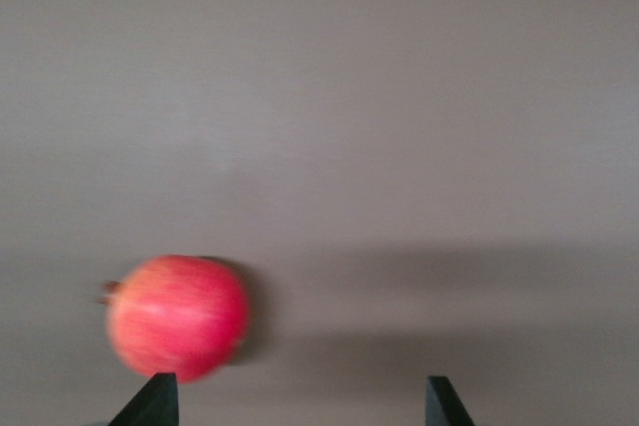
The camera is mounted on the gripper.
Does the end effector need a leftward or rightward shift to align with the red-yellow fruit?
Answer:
Left
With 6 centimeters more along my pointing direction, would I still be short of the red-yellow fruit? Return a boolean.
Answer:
True
